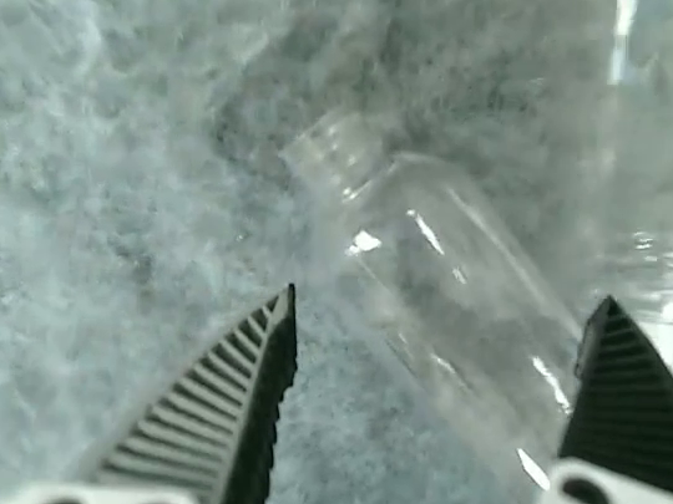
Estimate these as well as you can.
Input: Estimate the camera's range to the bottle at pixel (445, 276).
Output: It's roughly 141 mm from the lens.
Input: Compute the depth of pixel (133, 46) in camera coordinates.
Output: Looks like 133 mm.
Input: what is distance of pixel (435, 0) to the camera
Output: It's 126 mm away.
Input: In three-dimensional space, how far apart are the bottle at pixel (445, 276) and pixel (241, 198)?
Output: Best guess: 55 mm.
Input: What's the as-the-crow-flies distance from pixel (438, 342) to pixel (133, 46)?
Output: ~103 mm
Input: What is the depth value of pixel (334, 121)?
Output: I'd say 134 mm.
